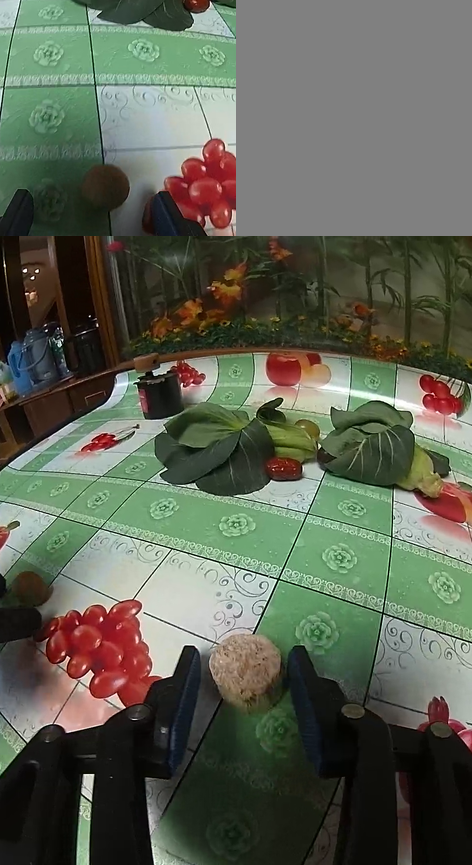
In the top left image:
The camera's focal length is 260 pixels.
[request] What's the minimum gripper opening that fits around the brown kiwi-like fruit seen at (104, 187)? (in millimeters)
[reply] 22 millimeters
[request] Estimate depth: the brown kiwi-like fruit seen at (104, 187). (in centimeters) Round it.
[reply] 11 centimeters
